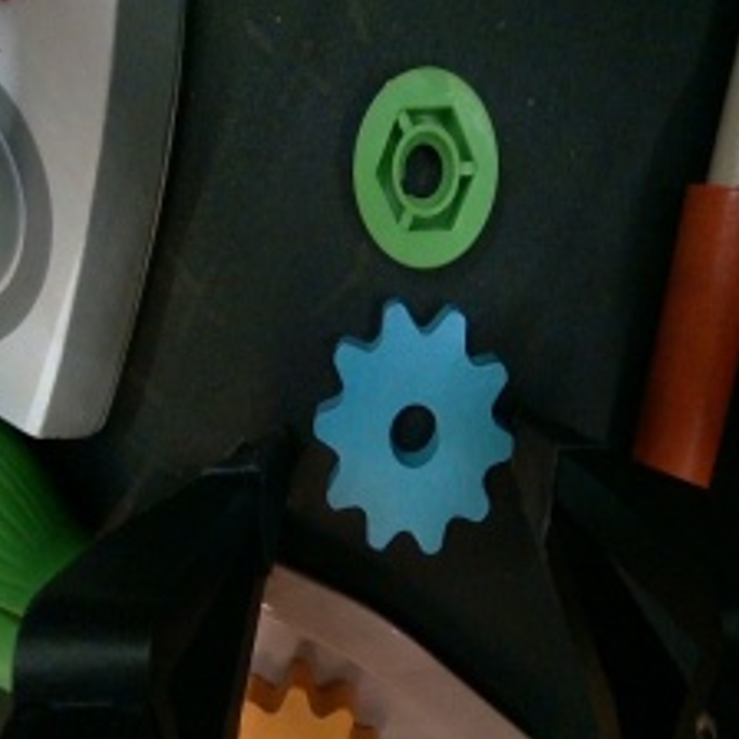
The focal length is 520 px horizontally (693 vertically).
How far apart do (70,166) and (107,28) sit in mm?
22

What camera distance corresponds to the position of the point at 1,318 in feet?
0.36

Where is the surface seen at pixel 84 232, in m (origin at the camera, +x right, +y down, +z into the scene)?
(-0.059, -0.021, 0.108)

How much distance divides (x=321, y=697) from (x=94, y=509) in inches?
3.00

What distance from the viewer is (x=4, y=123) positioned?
0.10 metres

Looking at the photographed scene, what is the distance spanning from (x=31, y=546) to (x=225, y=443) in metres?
0.05

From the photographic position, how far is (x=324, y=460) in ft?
0.46

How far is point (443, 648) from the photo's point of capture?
15.2cm

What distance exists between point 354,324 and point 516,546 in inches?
2.59

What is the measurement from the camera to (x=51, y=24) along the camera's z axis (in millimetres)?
100

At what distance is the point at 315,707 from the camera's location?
0.484ft

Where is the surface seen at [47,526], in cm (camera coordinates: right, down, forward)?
(-7.8, 2.8, 12.4)

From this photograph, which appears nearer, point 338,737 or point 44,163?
point 44,163

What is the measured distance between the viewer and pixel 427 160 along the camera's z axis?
0.12 meters

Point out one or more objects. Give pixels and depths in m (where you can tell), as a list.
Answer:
- green nut [423,160]: 0.124 m
- blue gear [417,427]: 0.138 m
- black table [578,160]

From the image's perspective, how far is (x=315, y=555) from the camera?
146 mm

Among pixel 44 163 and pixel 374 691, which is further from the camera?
pixel 374 691
